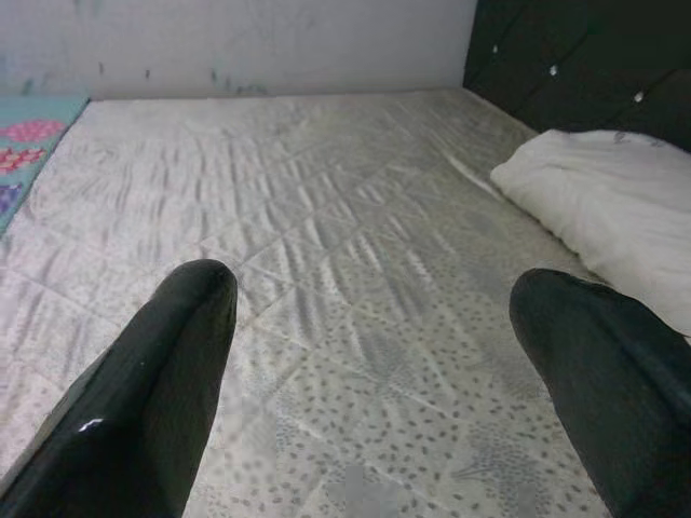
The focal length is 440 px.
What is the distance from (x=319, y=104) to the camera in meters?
1.280

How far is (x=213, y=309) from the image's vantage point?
0.279 ft

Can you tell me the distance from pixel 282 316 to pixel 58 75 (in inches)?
41.70

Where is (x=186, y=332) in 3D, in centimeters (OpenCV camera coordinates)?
(-2.7, 1.2, 7.3)

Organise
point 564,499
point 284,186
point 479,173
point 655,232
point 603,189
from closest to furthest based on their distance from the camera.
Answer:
point 564,499
point 655,232
point 603,189
point 284,186
point 479,173

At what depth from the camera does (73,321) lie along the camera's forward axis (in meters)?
0.558

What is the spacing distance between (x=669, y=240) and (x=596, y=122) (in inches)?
21.47

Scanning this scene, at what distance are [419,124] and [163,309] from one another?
47.00 inches

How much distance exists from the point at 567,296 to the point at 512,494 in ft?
1.351

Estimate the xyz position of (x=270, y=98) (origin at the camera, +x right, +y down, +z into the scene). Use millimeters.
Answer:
(-233, -474, 1291)

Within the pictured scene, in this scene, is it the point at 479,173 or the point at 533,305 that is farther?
the point at 479,173

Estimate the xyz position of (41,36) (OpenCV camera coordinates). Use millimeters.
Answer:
(-779, -565, 1106)

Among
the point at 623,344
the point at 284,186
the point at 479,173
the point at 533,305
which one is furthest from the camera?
the point at 479,173

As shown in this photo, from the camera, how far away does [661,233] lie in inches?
22.98

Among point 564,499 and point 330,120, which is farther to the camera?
point 330,120

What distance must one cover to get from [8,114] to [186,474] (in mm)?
1318

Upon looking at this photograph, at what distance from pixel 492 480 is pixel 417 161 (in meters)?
0.731

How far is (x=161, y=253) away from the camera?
676 millimetres

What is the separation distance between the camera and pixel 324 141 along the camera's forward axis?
1.058 metres

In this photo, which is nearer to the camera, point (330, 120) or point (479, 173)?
point (479, 173)

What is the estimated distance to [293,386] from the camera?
0.497 m

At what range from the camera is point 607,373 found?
0.072m

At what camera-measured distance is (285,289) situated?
62.6 cm
